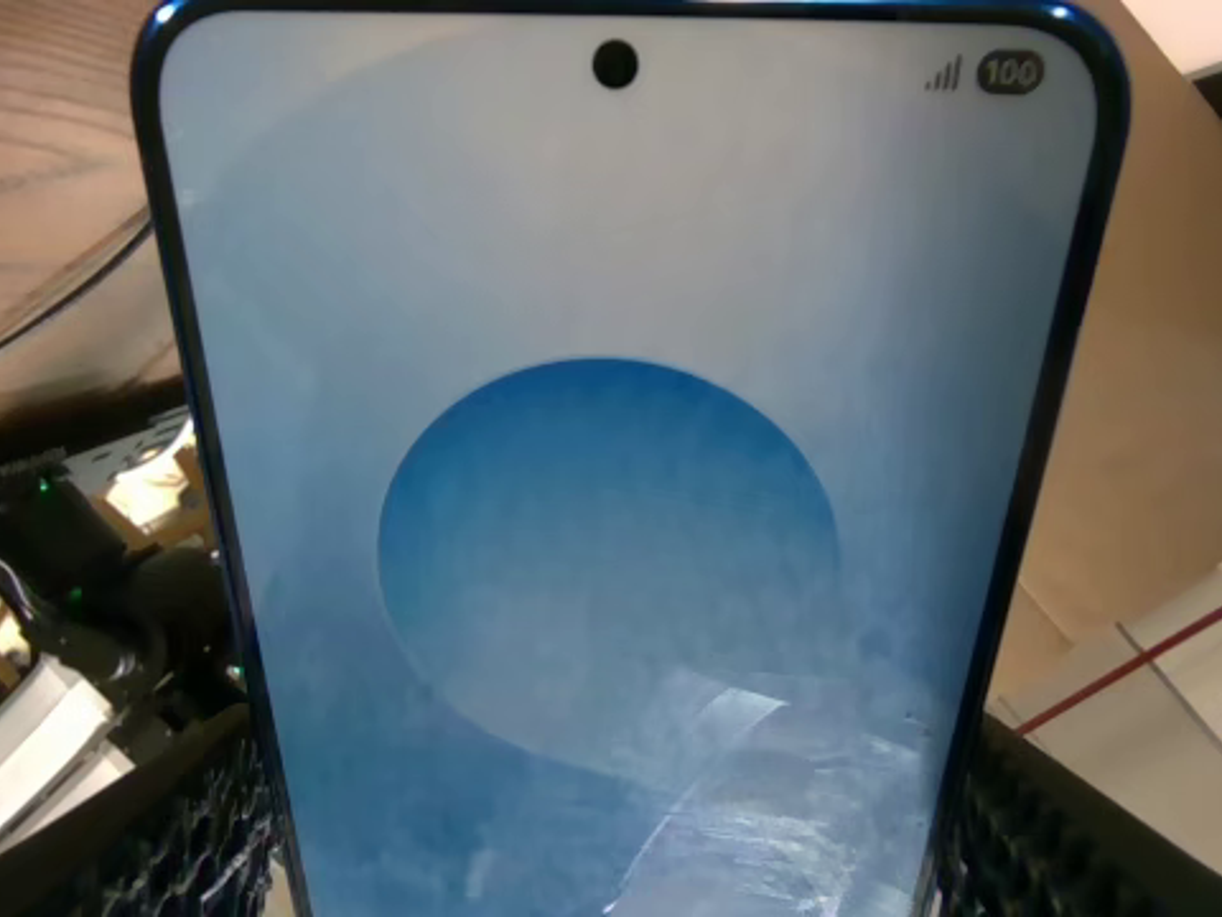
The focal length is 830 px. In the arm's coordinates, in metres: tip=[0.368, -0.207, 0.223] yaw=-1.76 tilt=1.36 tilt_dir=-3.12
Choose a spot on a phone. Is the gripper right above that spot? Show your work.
Phone: at (612, 485)
Where the gripper would land: (609, 752)
Gap right in the image ≈ 0.025 m
Gap up in the image ≈ 0.015 m
Image right, in the arm's axes = (cos(yaw), sin(yaw)) = (cos(-1.76), sin(-1.76)) = (-0.188, -0.982)
Image up, in the arm's axes = (-sin(yaw), cos(yaw)) = (0.982, -0.188)
Move = gap right × image right + gap up × image up = 0.025 × (-0.188, -0.982) + 0.015 × (0.982, -0.188) = (0.010, -0.027) m
Target = tip + move = (0.368, -0.207) + (0.010, -0.027) = (0.378, -0.234) m
Distance to move = √(0.010² + (-0.027)²) = 0.029 m
Lined up (within 0.02 m)? 0.029 ≥ 0.02, so no
